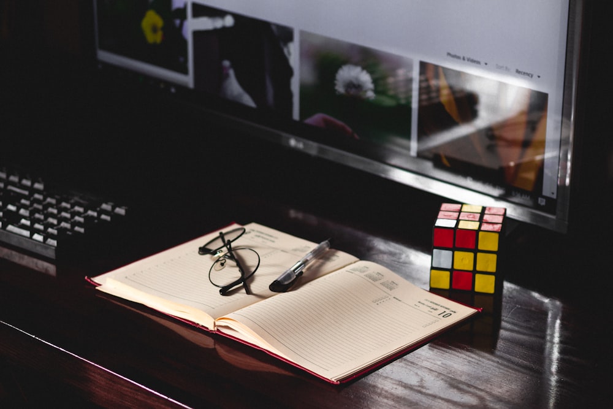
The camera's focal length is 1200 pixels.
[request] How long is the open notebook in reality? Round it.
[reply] 0.32 m
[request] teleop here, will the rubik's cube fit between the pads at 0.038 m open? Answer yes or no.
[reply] no
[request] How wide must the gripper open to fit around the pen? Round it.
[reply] 0.01 m
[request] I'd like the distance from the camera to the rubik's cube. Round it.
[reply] 1.00 m
